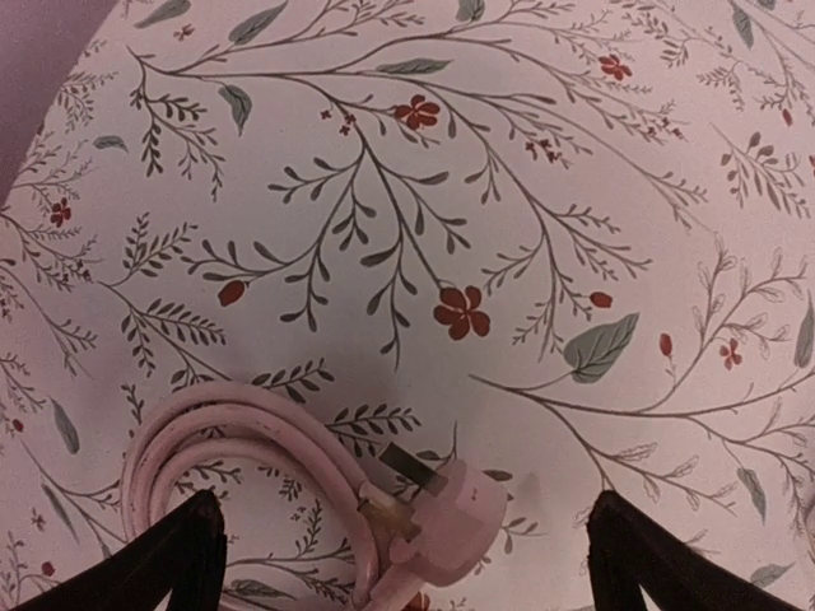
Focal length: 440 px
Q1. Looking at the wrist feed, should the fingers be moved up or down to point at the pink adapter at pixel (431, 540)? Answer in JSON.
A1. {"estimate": "down"}

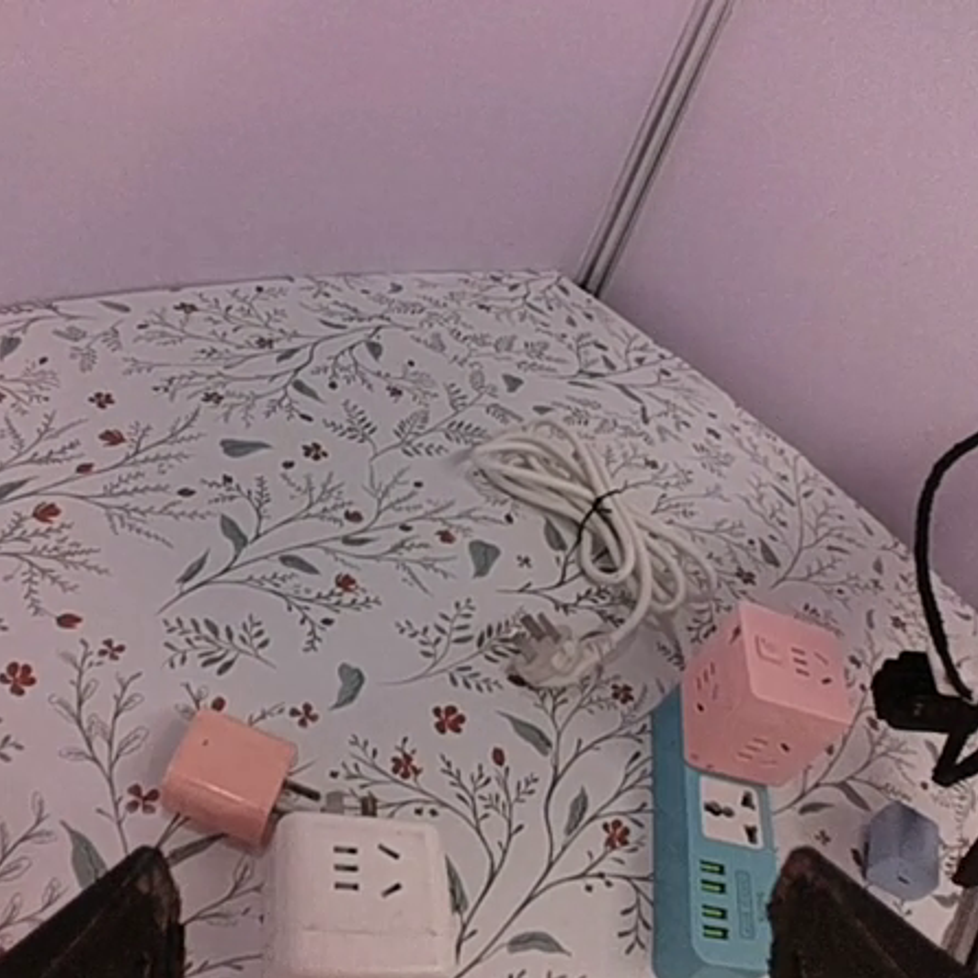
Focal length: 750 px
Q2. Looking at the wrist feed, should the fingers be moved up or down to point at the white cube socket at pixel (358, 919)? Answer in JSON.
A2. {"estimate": "down"}

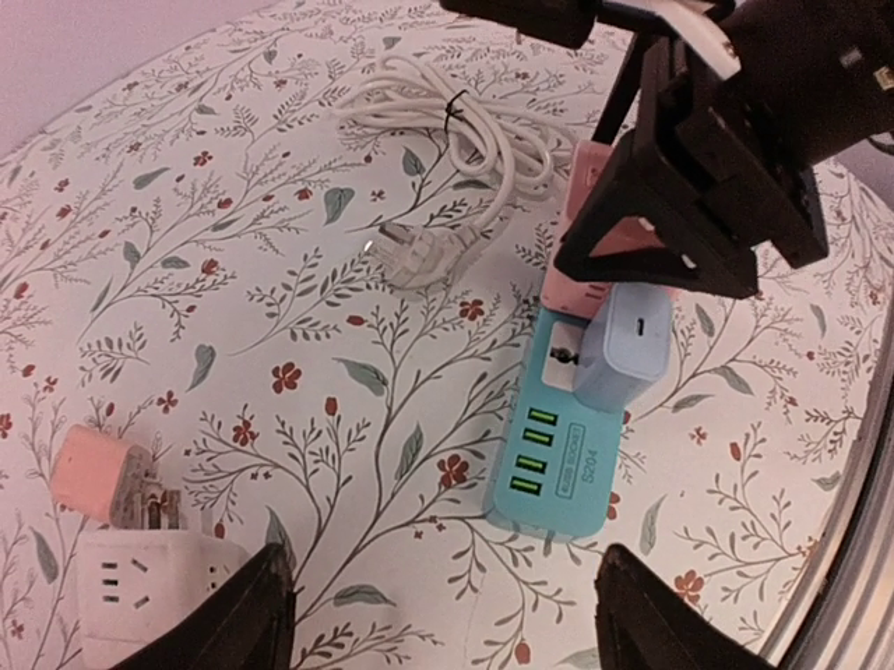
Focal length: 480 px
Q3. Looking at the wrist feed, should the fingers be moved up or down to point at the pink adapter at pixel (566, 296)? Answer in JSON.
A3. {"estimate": "up"}

